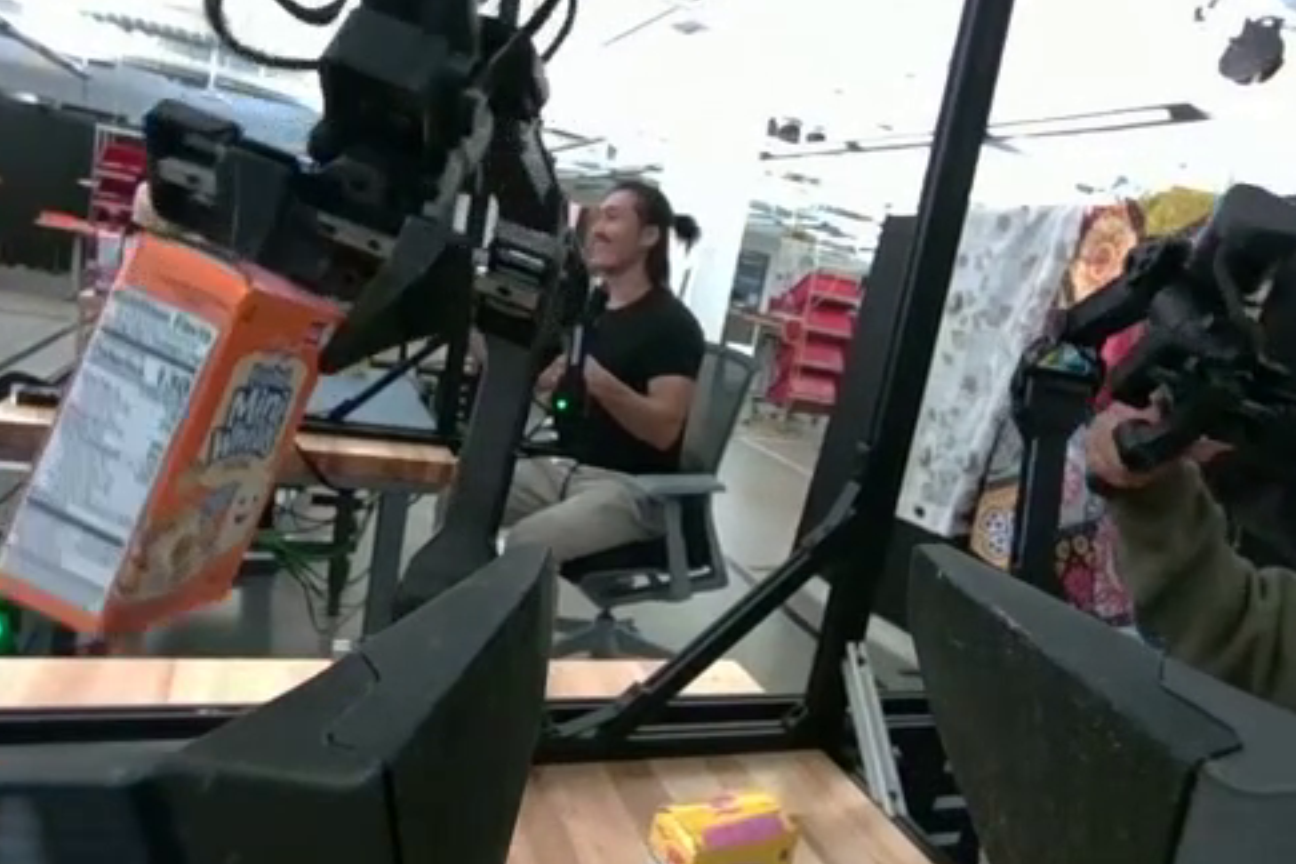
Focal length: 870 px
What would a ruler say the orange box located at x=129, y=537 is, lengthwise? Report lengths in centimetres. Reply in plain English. I'd guess 12.4 centimeters.
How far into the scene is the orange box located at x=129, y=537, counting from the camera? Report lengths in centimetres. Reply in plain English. 26.4 centimeters, roughly.
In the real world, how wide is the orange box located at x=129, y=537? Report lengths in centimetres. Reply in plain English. Probably around 7.2 centimeters.
